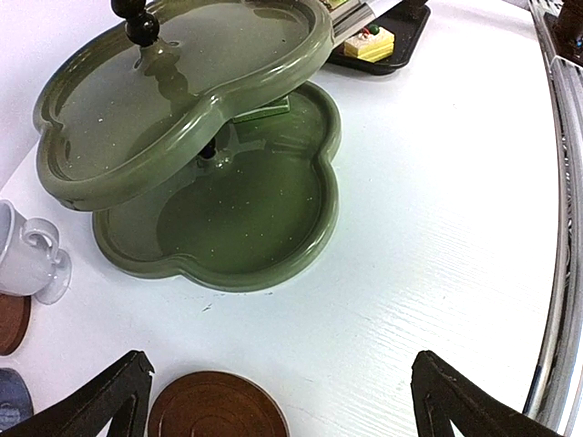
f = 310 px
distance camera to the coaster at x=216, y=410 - 19.2 centimetres
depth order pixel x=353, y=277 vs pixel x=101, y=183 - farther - pixel x=353, y=277
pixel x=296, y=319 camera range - 22.6 centimetres
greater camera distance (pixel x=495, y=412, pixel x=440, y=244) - pixel x=440, y=244
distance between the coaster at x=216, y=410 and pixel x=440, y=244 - 22.1 centimetres
